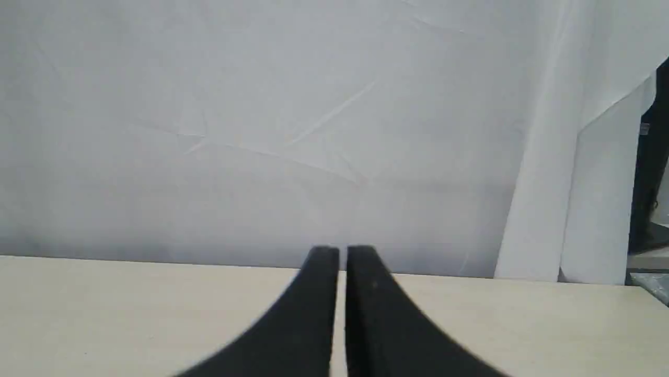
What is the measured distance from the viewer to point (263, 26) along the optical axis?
1.971 feet

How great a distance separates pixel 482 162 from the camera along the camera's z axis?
2.087 ft

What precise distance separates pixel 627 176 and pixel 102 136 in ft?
2.274

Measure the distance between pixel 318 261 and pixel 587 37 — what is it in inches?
22.06

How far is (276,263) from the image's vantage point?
0.691 m

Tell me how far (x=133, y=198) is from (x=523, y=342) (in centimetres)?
54.1

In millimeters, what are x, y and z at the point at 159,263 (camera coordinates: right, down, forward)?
(-261, 128, 699)

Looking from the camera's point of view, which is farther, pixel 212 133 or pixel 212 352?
pixel 212 133

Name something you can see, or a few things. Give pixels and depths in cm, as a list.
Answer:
- white cloth backdrop (261, 130): 63.8 cm

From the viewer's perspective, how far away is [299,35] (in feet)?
1.975

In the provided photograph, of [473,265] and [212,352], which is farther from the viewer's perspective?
[473,265]

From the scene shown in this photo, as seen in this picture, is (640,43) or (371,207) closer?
(640,43)

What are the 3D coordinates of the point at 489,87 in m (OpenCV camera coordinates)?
(0.200, -0.116, 0.609)

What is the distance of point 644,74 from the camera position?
1.764ft

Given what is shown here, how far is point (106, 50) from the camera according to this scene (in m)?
0.618

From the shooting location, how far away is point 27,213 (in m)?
0.687

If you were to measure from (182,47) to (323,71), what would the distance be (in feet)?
0.614

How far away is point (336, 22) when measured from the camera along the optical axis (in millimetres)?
596
